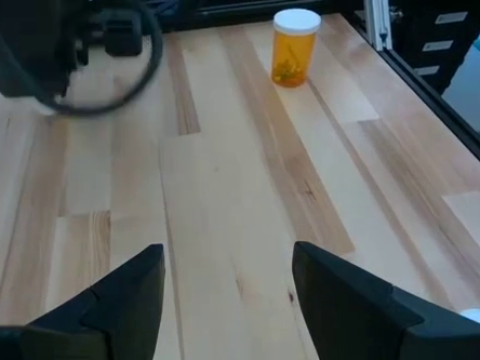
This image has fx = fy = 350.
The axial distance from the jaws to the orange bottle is 11 inches.
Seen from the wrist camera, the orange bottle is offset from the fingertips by 3 inches to the right.
